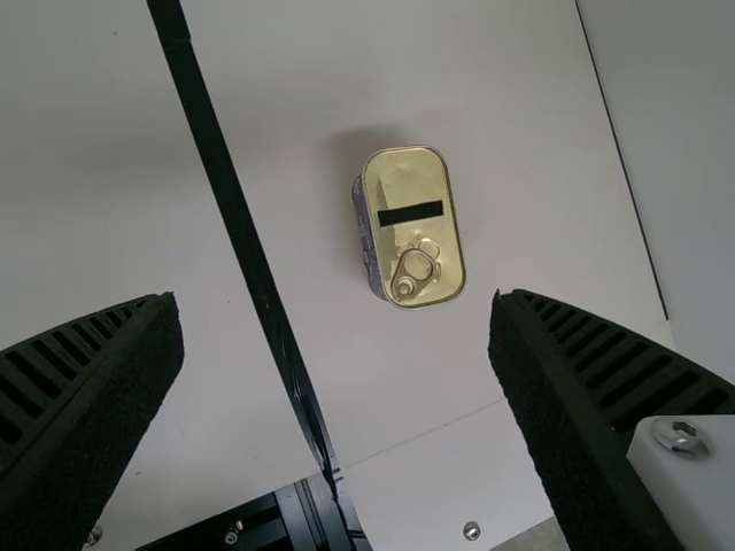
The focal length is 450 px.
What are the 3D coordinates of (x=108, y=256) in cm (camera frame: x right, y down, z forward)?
(-16.5, -1.2, 28.5)

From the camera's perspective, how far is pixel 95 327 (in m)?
0.096

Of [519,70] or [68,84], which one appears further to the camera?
[519,70]

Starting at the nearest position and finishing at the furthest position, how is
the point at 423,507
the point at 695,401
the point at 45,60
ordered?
the point at 695,401 → the point at 45,60 → the point at 423,507

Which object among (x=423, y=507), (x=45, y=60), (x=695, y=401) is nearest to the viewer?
(x=695, y=401)

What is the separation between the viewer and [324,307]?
31.7cm

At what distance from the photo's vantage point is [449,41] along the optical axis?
34.1 cm

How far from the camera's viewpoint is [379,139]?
1.073 ft

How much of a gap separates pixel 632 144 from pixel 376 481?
33.4 centimetres

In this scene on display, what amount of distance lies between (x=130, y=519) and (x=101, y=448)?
0.874ft

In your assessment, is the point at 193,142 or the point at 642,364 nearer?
the point at 642,364

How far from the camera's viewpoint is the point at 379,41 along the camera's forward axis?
32.8 cm

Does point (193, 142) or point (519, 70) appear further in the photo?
point (519, 70)

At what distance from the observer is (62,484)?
0.218 ft

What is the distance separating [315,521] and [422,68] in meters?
0.337

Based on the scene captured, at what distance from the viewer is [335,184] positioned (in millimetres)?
319

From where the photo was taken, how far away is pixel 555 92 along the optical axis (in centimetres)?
36.2

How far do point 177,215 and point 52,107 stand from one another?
9.9 cm

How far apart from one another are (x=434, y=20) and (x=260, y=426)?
12.68 inches

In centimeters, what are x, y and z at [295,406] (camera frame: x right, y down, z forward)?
(-5.0, 9.1, 31.2)

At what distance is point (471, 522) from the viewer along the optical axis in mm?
341

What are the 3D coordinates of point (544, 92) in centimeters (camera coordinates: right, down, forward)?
(14.2, -14.6, 36.0)

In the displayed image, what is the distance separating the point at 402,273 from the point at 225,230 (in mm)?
122
